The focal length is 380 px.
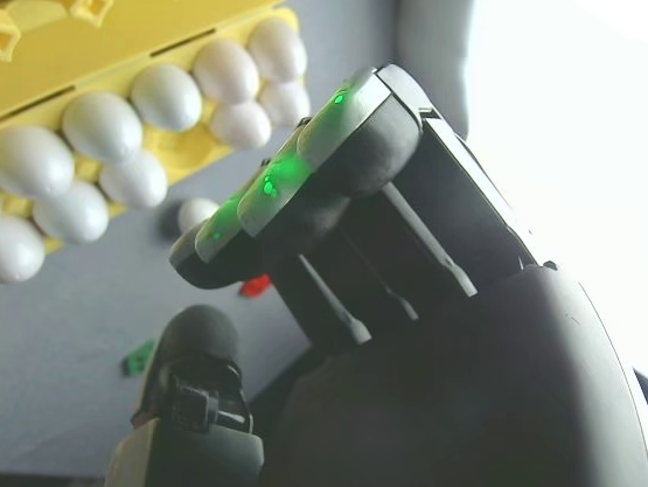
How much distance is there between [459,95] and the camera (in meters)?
0.44

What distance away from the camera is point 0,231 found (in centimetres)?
24.4

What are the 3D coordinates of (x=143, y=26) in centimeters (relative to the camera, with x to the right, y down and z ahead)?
(-10.6, -12.8, 24.4)

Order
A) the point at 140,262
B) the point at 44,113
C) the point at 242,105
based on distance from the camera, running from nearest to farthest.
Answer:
the point at 44,113 → the point at 242,105 → the point at 140,262

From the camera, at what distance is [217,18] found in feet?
0.87

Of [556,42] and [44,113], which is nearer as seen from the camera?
[44,113]

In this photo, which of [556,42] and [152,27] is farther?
[556,42]

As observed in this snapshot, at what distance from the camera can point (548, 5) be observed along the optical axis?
329mm

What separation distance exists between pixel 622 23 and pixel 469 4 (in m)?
0.13

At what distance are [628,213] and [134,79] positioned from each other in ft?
1.57

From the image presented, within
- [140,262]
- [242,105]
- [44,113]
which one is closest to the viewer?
[44,113]

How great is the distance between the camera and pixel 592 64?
339 millimetres

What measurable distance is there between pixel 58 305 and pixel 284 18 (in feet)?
1.01

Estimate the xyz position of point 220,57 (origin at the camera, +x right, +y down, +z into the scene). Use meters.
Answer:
(-0.069, -0.124, 0.273)

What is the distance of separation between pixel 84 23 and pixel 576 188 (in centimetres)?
46.6

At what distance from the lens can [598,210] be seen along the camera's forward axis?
16.39 inches

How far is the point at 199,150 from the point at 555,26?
13.18 inches

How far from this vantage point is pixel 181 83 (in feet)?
0.85

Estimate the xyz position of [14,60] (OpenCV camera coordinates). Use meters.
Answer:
(-0.161, -0.096, 0.219)

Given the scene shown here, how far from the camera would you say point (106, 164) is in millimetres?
257

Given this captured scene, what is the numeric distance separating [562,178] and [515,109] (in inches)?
3.84

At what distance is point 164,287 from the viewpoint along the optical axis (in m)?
0.44
